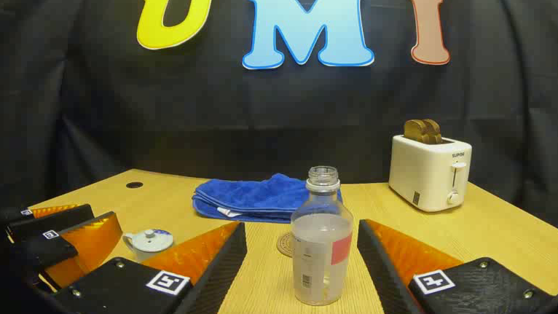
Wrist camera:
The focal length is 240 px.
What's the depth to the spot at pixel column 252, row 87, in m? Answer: 0.638 m.
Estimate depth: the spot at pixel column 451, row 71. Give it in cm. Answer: 52.6 cm.
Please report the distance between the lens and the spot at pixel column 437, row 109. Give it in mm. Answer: 565 mm.
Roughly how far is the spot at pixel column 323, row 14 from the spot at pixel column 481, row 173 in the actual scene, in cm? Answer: 79.5 cm.
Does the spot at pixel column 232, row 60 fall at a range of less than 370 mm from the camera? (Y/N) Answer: N.
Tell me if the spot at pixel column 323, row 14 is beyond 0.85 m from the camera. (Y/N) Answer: N.
